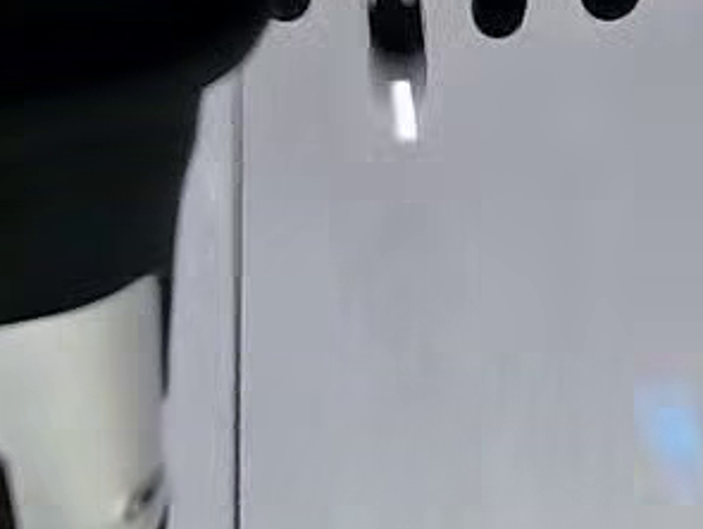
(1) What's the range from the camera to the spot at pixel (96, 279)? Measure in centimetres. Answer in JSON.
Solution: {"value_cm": 6.5}
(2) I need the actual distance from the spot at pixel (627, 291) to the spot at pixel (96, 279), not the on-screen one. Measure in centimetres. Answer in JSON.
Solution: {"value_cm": 56.6}
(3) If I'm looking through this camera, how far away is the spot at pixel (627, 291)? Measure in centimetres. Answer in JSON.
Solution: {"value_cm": 57.7}
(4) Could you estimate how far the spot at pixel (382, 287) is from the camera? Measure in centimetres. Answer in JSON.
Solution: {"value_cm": 68.9}
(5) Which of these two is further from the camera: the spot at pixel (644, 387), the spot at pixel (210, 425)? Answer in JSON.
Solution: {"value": "spot at pixel (210, 425)"}
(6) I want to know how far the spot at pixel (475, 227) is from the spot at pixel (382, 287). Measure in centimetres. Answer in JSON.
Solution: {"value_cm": 10.1}
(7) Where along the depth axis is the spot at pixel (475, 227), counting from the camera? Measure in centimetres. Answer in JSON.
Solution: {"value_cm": 66.3}
